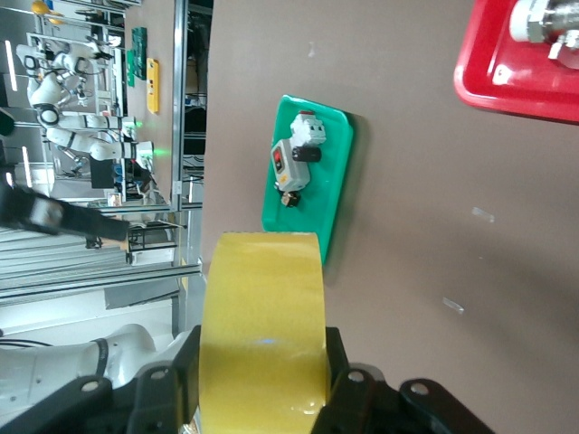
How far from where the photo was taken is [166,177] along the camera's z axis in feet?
7.248

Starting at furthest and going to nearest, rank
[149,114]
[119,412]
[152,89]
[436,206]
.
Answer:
[149,114], [152,89], [436,206], [119,412]

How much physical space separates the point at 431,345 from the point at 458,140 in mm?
285

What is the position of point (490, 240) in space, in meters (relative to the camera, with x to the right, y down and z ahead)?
(0.235, 0.025, 0.411)

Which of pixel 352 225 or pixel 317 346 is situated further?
pixel 352 225

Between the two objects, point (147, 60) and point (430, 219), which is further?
point (147, 60)

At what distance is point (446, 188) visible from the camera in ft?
1.505

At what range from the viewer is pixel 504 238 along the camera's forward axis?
39.7 centimetres

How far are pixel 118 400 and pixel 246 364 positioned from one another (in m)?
0.045

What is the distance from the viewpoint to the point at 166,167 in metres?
2.189

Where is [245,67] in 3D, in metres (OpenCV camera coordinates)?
(-0.134, -0.438, 1.009)

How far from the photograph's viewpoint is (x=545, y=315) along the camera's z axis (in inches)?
14.34

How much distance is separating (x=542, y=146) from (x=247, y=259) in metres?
0.354

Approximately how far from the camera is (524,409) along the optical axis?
0.388 metres

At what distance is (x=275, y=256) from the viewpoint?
0.161 metres

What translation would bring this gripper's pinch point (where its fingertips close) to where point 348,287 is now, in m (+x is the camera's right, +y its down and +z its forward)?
(0.116, 0.069, 0.487)

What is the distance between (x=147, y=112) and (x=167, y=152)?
77.2cm

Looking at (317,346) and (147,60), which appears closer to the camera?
(317,346)

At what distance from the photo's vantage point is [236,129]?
1096 millimetres

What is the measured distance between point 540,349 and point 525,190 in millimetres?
171

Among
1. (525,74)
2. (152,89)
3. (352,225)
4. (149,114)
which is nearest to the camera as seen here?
(525,74)

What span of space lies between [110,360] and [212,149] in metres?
0.831

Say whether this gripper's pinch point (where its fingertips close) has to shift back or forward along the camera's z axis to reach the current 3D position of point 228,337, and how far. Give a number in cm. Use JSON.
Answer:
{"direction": "back", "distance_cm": 2.7}

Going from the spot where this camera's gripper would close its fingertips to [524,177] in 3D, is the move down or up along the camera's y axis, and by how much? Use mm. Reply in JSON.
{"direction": "up", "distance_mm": 104}

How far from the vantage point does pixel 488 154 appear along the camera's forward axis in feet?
1.334

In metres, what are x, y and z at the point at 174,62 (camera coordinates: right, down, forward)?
(-0.616, -0.815, 1.819)

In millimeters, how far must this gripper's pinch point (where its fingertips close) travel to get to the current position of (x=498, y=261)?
348
